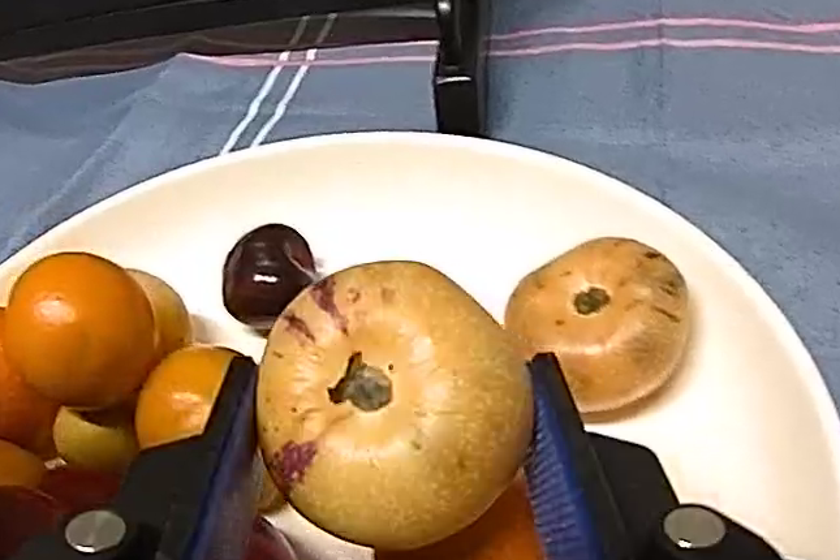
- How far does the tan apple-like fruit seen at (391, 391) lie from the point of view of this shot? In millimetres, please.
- 104 millimetres
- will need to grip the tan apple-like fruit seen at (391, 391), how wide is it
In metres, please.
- 0.04 metres
